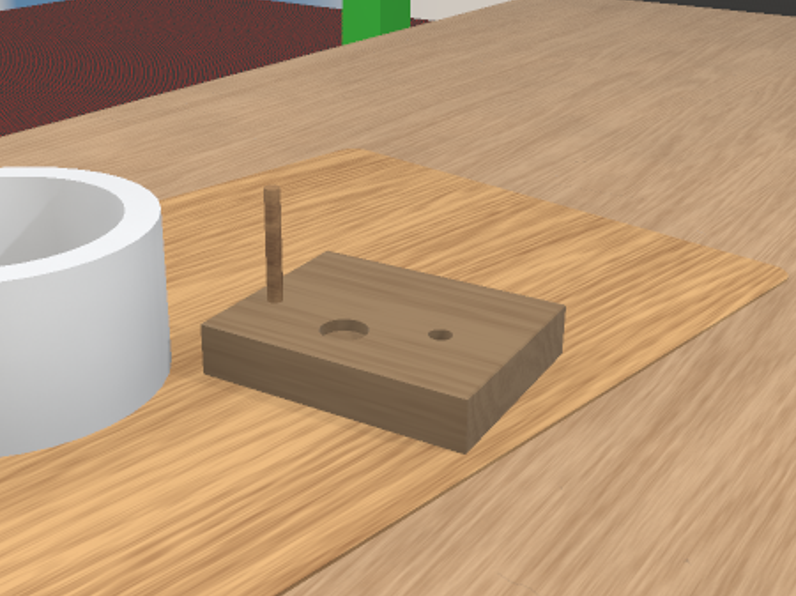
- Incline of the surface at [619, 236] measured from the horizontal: 0 deg
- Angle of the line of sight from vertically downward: 66 deg
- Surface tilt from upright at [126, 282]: 0 deg
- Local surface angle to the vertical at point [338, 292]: 90 deg
